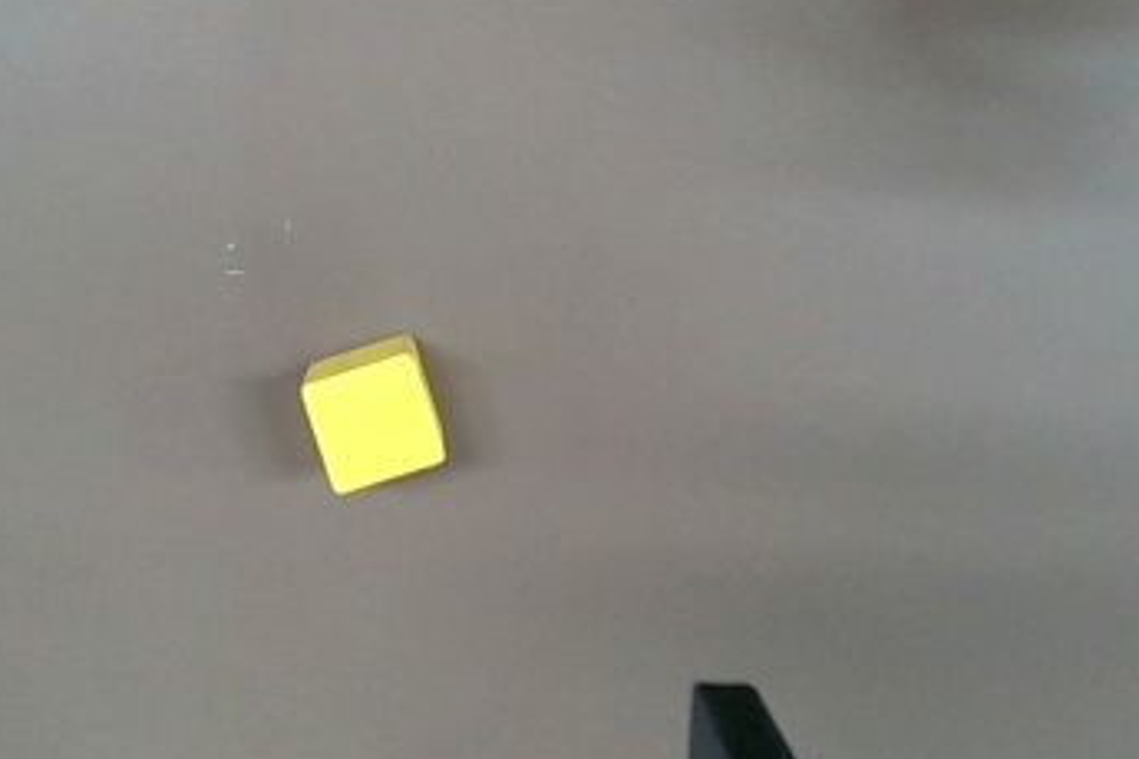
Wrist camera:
Operator: Quick check: width of the yellow block located at x=371, y=394, in cm? Round it. Don't use digits.
Robot: Five centimetres.
Operator: Give the depth of the yellow block located at x=371, y=394 relative to the camera. (in cm) Round it. Don't use digits.
Robot: Fifty-three centimetres.
